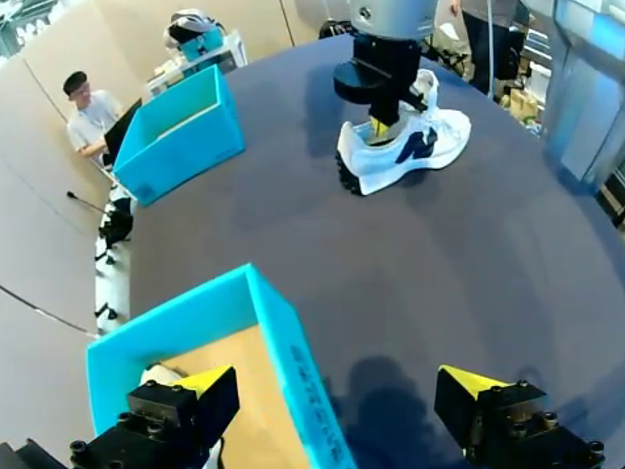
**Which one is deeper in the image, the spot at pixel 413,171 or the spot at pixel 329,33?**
spot at pixel 329,33

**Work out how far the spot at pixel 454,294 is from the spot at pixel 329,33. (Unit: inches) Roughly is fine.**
75

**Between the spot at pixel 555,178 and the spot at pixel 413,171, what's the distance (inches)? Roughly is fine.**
13

